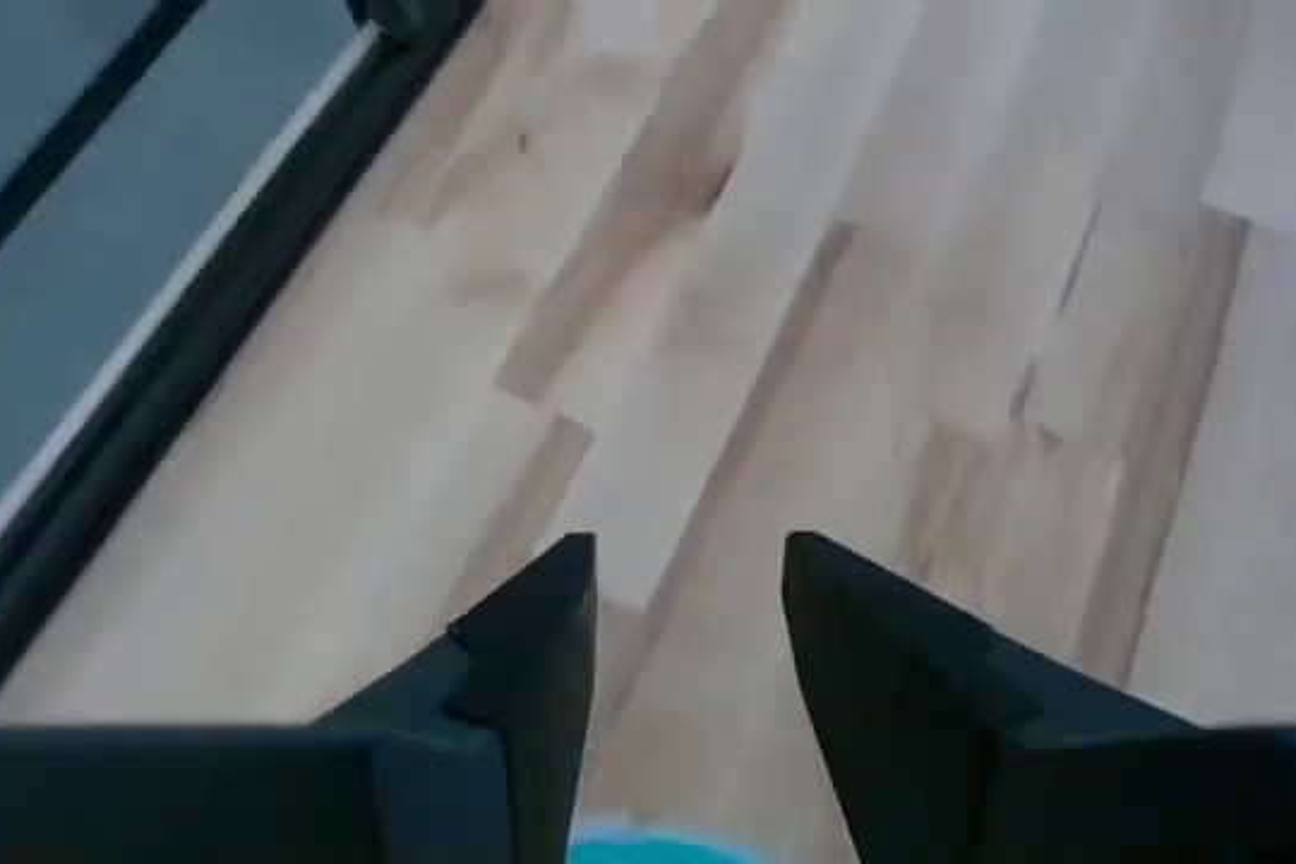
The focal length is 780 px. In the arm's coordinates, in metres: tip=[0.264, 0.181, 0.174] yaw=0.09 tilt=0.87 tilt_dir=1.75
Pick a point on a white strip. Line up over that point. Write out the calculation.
White strip: at (303, 116)
Where the gripper would land: (713, 752)
Gap right in the picture ≈ -0.161 m
Gap up in the picture ≈ 0.244 m
Picture right, in the arm's axes = (cos(yaw), sin(yaw)) = (cos(0.09), sin(0.09)) = (0.996, 0.090)
Picture up, in the arm's axes = (-sin(yaw), cos(yaw)) = (-0.090, 0.996)
Move = gap right × picture right + gap up × picture up = -0.161 × (0.996, 0.090) + 0.244 × (-0.090, 0.996) = (-0.182, 0.229) m
New position = tip + move = (0.264, 0.181) + (-0.182, 0.229) = (0.082, 0.410) m
Distance to move = √((-0.182)² + 0.229²) = 0.293 m
Lined up to begin with (within 0.02 m)? 0.293 ≥ 0.02, so no
